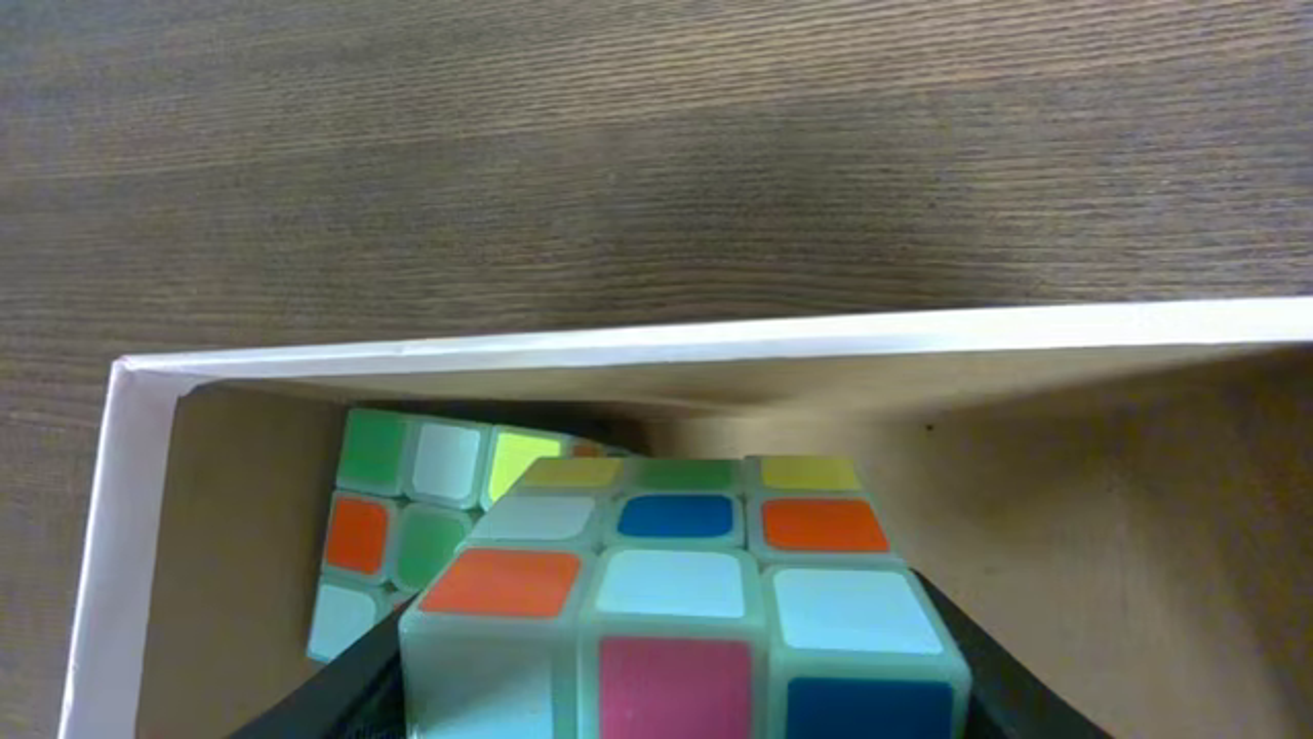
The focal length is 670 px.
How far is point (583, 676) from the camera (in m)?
0.07
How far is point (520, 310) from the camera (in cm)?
21.1
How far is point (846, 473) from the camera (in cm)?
10.4
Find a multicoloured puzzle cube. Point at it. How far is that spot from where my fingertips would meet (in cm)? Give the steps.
Where the fingertips would meet: pixel (649, 611), depth ≈ 9.5 cm
Multicoloured puzzle cube: pixel (741, 614), depth ≈ 6.8 cm
Ahead = object depth - fingertip depth = 6.8 - 9.5 = -2.7 cm
Right of the fingertips ≈ 1.0 cm
Down from the fingertips ≈ -0.9 cm
Distance = √(ahead² + right² + down²) = √((-2.7)² + 1.0² + (-0.9)²) = 3.0 cm
